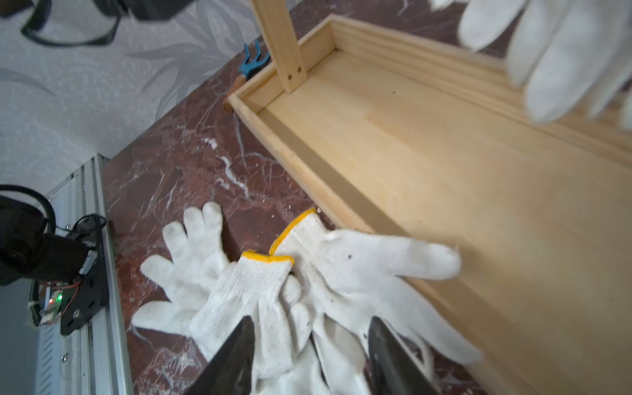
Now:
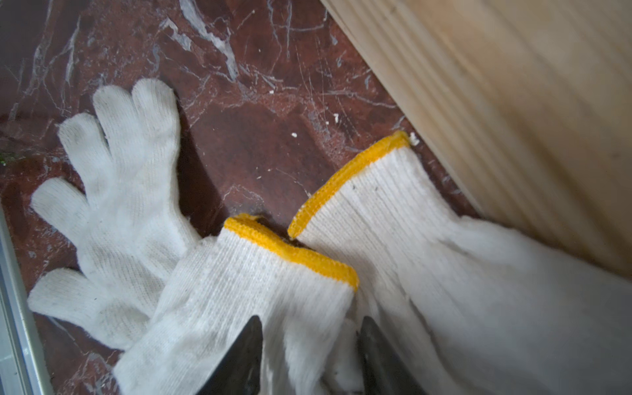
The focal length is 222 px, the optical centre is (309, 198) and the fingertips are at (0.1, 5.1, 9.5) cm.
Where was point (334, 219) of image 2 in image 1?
[287, 244]
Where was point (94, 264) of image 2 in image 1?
[176, 287]
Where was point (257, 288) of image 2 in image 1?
[255, 276]
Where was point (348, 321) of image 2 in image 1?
[290, 274]
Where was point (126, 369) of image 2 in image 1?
[194, 323]
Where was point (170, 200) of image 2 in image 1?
[218, 247]
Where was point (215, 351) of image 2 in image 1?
[236, 302]
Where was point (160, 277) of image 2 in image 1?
[209, 288]
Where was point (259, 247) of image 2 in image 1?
[256, 260]
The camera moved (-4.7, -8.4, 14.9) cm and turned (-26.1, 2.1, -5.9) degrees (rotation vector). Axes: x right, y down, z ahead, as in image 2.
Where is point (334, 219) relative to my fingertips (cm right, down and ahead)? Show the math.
In image 1: (287, 244)
Lens distortion: small
Without the rotation = (287, 244) rotated by (26.1, -2.1, 5.9) degrees = (279, 138)
Parallax in y = 138 - 219 = -81 px
Pixels from centre = 138 - 198 = -60 px
Depth = (focal length * move down - pixels from centre * move ahead) / parallax = (222 * (-8.4) - (-60) * 14.9) / (-81) = (-1864.8 - (-894)) / (-81) = -970.8 / (-81) = 12.0 cm
Right of the camera = (x - centre x) * depth / focal length = (334 - 309) * 12.0 / 222 = 1.4 cm
Down from the camera = (y - centre y) * depth / focal length = (219 - 198) * 12.0 / 222 = 1.1 cm
Offset = (right, down, depth) - fingertips = (1.4, 1.1, 12.0) - (0.1, 5.1, 9.5) = (1.3, -4.0, 2.5) cm
Between the fingers? no
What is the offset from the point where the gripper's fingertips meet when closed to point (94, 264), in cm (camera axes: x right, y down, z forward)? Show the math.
In image 1: (176, 287)
Lens distortion: small
Without the rotation = (176, 287) rotated by (26.1, -2.1, 5.9) degrees = (170, 169)
Parallax in y = 169 - 264 = -95 px
Pixels from centre = 169 - 198 = -29 px
Depth = (focal length * move down - pixels from centre * move ahead) / parallax = (222 * (-8.4) - (-29) * 14.9) / (-95) = (-1864.8 - (-432.1)) / (-95) = -1432.7 / (-95) = 15.1 cm
Right of the camera ≈ -14.6 cm
Down from the camera ≈ 4.2 cm
Offset = (right, down, depth) - fingertips = (-14.6, 4.2, 15.1) - (0.1, 5.1, 9.5) = (-14.7, -0.9, 5.6) cm
Between the fingers? no
